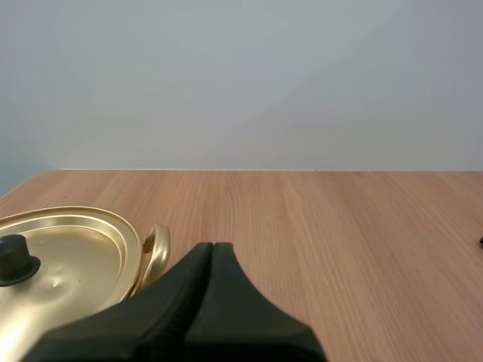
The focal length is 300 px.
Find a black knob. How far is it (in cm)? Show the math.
Location: (16, 259)
Endpoints: (20, 234), (20, 282)
Span in pixels = 282 - 234 = 48 px
Actual span ≈ 3.2 cm
Distance from the camera = focal length · actual span / span in pixels = 300 · 3.2 / 48 = 20.0 cm
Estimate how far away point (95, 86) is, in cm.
42.8
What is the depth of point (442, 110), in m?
0.454
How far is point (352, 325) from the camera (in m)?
0.248
